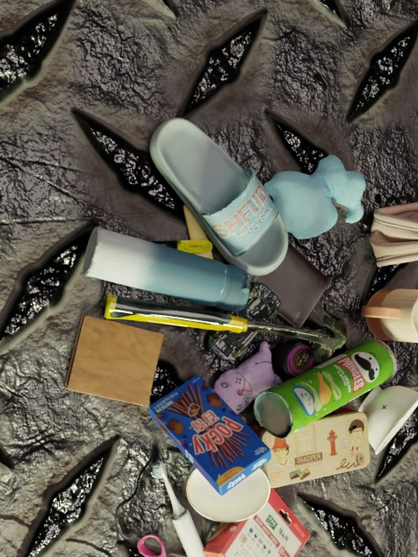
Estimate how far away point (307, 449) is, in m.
1.13
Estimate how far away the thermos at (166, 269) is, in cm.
104.5
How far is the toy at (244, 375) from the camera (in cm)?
113.4
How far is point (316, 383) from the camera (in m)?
1.11
